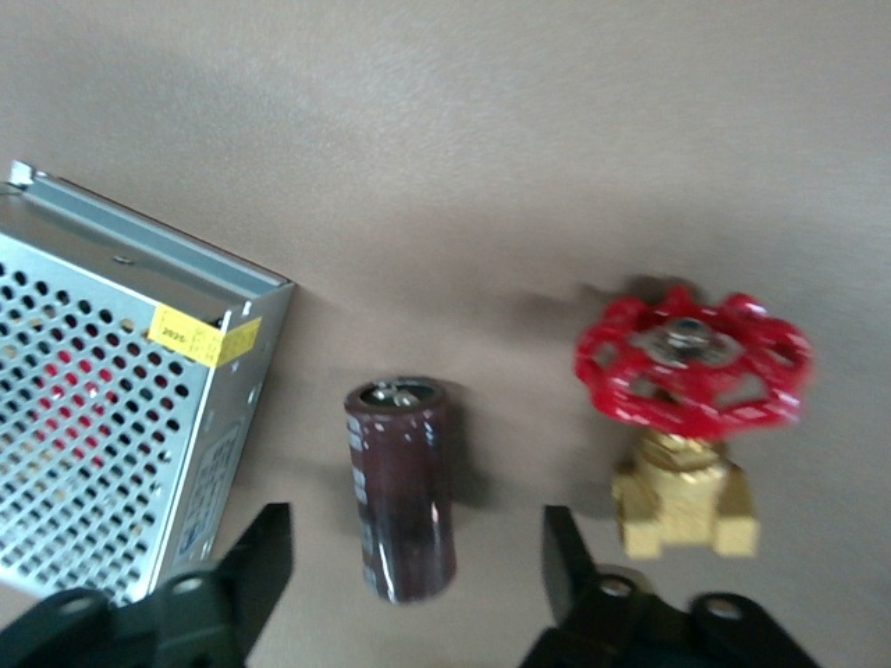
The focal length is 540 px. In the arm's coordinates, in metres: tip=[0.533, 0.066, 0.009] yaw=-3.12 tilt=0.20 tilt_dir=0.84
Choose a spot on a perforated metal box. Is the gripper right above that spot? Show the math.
Perforated metal box: pixel (113, 433)
Going straight down, the gripper lands at: (416, 543)
Offset right in the picture ≈ -0.077 m
Offset up in the picture ≈ 0.043 m
Picture right, in the arm's axes = (cos(yaw), sin(yaw)) = (cos(-3.12), sin(-3.12)) = (-1.000, -0.022)
Picture up, in the arm's axes = (-sin(yaw), cos(yaw)) = (0.022, -1.000)
Move = offset right × picture right + offset up × picture up = -0.077 × (-1.000, -0.022) + 0.043 × (0.022, -1.000) = (0.078, -0.041) m
Goal = tip + move = (0.533, 0.066) + (0.078, -0.041) = (0.611, 0.025) m
Length of the move = √(0.078² + (-0.041)²) = 0.088 m
Lined up (within 0.02 m)? 0.088 ≥ 0.02, so no
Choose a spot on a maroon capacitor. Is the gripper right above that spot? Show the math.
Maroon capacitor: pixel (401, 487)
Going straight down, the gripper lands at: (416, 543)
Offset right in the picture ≈ -0.002 m
Offset up in the picture ≈ 0.023 m
Picture right, in the arm's axes = (cos(yaw), sin(yaw)) = (cos(-3.12), sin(-3.12)) = (-1.000, -0.022)
Picture up, in the arm's axes = (-sin(yaw), cos(yaw)) = (0.022, -1.000)
Move = offset right × picture right + offset up × picture up = -0.002 × (-1.000, -0.022) + 0.023 × (0.022, -1.000) = (0.003, -0.023) m
Goal = tip + move = (0.533, 0.066) + (0.003, -0.023) = (0.536, 0.043) m
Length of the move = √(0.003² + (-0.023)²) = 0.023 m
Lined up (within 0.02 m)? 0.023 ≥ 0.02, so no
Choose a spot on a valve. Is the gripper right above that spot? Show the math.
Valve: pixel (692, 404)
Going straight down, the gripper lands at: (416, 543)
Offset right in the picture ≈ 0.067 m
Offset up in the picture ≈ 0.059 m
Picture right, in the arm's axes = (cos(yaw), sin(yaw)) = (cos(-3.12), sin(-3.12)) = (-1.000, -0.022)
Picture up, in the arm's axes = (-sin(yaw), cos(yaw)) = (0.022, -1.000)
Move = offset right × picture right + offset up × picture up = 0.067 × (-1.000, -0.022) + 0.059 × (0.022, -1.000) = (-0.066, -0.060) m
Goal = tip + move = (0.533, 0.066) + (-0.066, -0.060) = (0.467, 0.006) m
Length of the move = √((-0.066)² + (-0.060)²) = 0.089 m
Lined up (within 0.02 m)? 0.089 ≥ 0.02, so no
